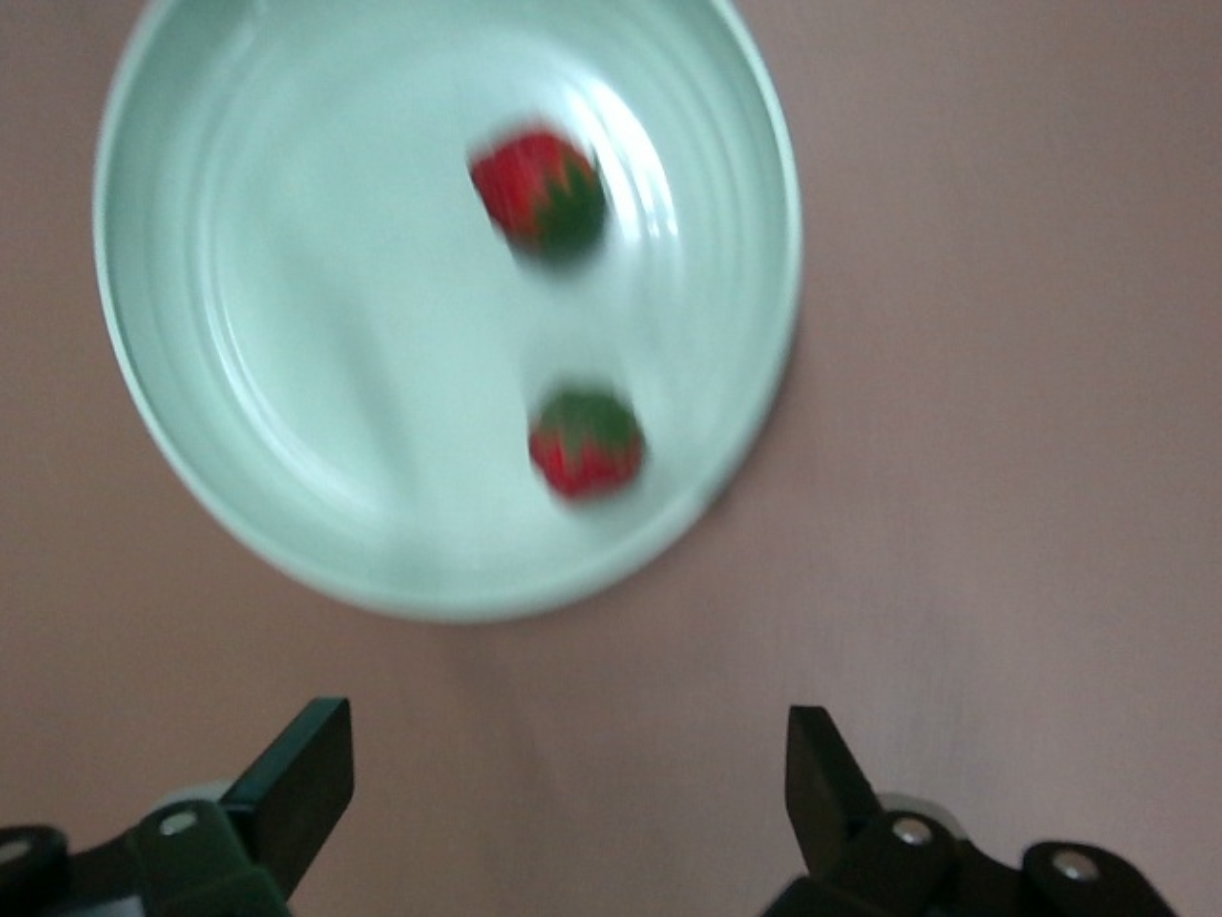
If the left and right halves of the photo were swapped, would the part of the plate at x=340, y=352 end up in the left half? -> no
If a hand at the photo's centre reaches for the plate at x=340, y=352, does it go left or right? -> left
